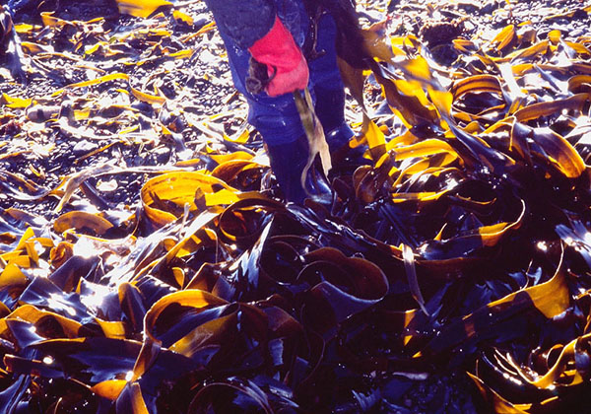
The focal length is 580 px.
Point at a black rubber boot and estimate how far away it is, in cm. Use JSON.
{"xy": [293, 172], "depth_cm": 186.1}
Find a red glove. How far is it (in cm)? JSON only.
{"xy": [281, 60], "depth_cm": 152.7}
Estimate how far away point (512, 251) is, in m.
1.516
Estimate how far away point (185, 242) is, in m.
1.650
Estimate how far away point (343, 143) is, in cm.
201.3
